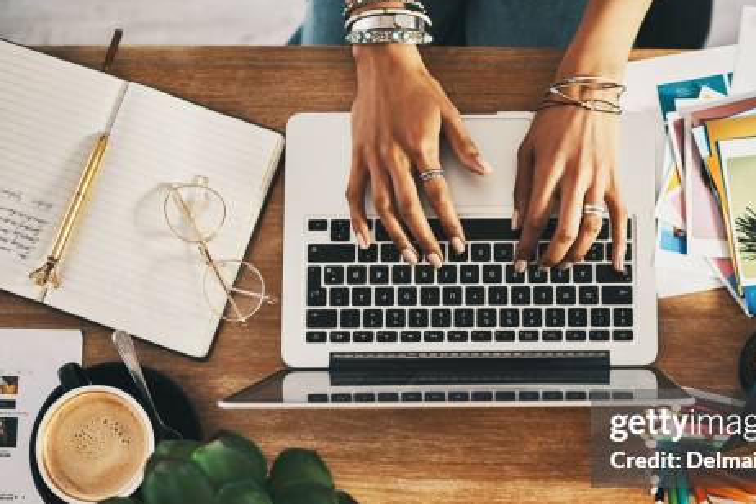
Q1. Would a 60 cm slot accommodate the laptop widthwise? Answer yes or no.
A1. Yes

Q2. Would a 7 cm slot accommodate the saucer widthwise? Answer yes or no.
A2. No

Q3. Would a 7.2 cm slot accommodate the blank notebook page at (138, 231) widthwise? Answer yes or no.
A3. No

